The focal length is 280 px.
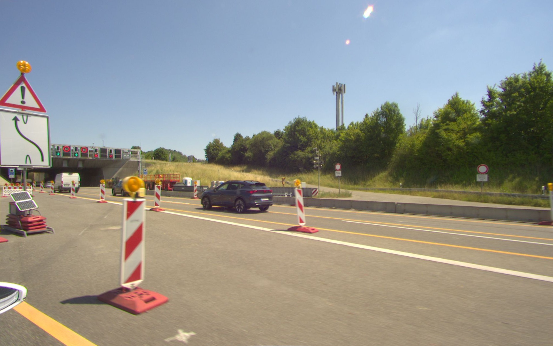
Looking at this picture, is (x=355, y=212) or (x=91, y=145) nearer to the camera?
(x=355, y=212)

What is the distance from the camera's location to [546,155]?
24.3 meters

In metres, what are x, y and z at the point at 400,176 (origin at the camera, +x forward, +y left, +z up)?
(37.89, -16.56, 0.25)

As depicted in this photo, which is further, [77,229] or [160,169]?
[160,169]

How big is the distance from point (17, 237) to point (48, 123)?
3531mm

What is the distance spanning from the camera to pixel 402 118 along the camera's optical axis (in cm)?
4185

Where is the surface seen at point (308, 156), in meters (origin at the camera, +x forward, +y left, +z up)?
(53.88, -6.02, 3.90)

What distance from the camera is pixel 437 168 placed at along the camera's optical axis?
3433 centimetres

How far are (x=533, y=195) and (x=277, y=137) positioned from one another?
58.6 m

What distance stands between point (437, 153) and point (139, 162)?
65.1 metres

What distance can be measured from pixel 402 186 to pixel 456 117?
10.5 metres

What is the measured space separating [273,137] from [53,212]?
60722mm

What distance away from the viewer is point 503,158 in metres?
28.4

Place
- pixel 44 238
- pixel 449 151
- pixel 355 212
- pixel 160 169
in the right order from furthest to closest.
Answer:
pixel 160 169, pixel 449 151, pixel 355 212, pixel 44 238

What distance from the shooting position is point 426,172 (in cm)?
3569

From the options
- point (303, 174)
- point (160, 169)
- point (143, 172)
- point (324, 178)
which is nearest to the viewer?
point (324, 178)

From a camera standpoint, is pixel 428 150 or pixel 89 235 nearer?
pixel 89 235

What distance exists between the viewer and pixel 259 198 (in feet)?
40.9

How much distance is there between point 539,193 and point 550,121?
8.64 metres

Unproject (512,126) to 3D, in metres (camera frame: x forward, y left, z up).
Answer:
(29.51, -24.55, 5.18)

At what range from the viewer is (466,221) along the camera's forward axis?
1162 cm

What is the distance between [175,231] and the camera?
27.3ft

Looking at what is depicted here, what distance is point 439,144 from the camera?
1344 inches
